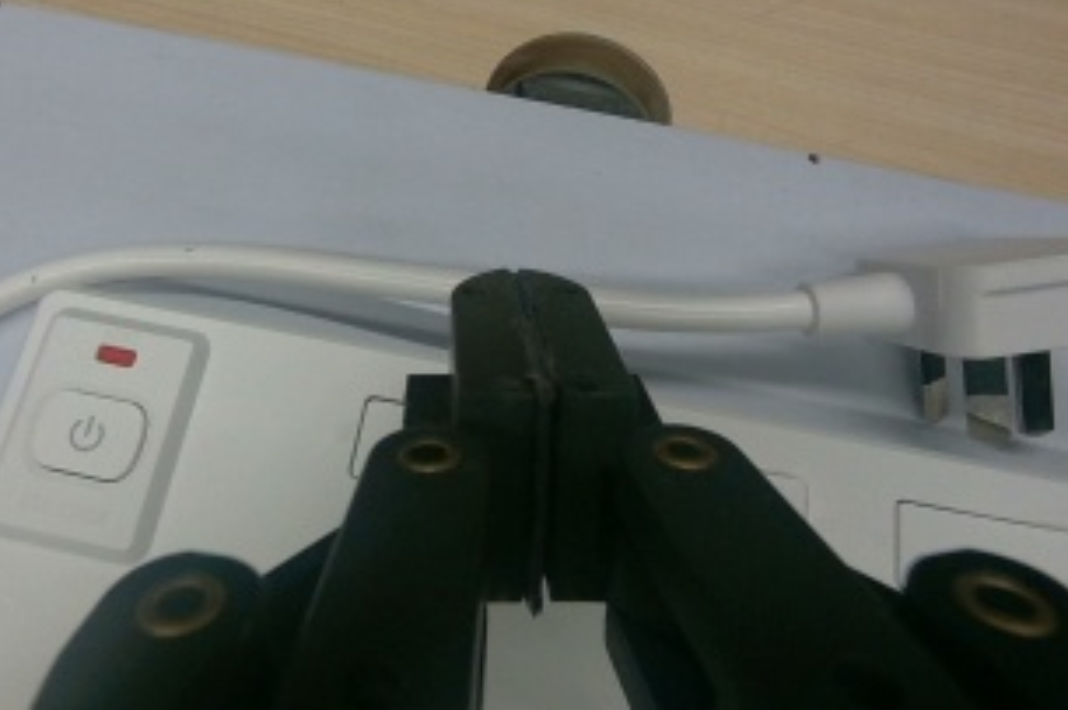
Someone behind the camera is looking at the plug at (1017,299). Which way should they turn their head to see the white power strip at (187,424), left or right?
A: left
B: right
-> A
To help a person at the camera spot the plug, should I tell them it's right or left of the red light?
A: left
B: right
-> B
